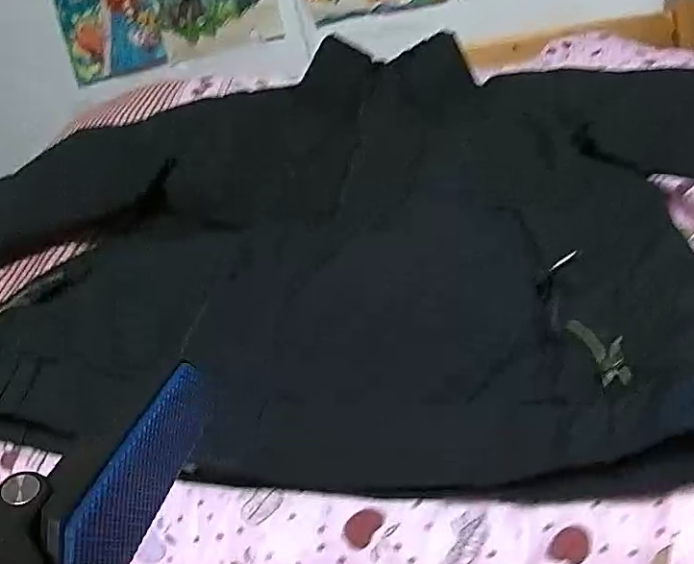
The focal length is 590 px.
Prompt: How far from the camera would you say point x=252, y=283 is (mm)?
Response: 390 mm

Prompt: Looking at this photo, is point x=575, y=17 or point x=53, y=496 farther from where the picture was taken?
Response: Point x=575, y=17

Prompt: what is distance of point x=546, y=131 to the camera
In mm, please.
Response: 562 mm

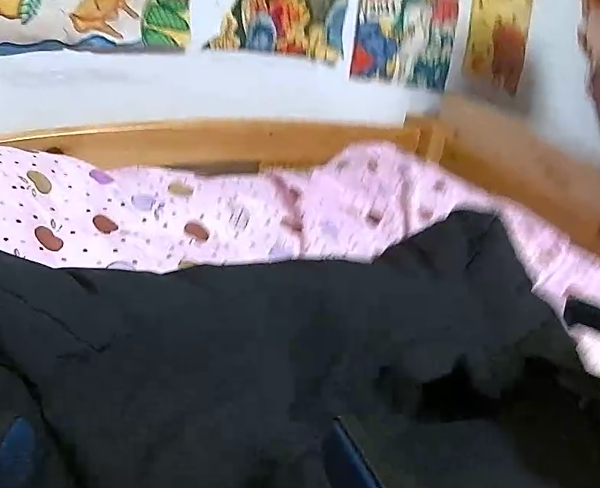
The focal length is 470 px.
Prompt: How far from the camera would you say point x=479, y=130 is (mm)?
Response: 765 mm

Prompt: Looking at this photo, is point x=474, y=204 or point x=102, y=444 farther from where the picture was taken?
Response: Point x=474, y=204

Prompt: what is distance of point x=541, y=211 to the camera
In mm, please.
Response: 663 mm

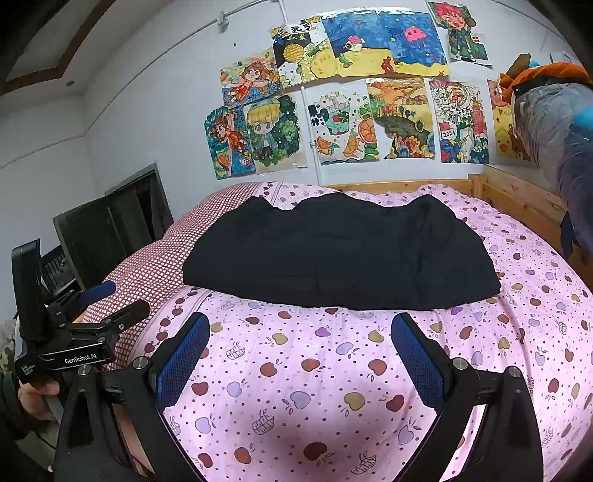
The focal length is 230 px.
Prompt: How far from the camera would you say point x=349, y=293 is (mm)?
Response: 291 mm

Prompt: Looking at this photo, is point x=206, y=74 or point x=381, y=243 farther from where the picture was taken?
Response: Point x=206, y=74

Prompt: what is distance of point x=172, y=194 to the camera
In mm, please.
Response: 1248 mm

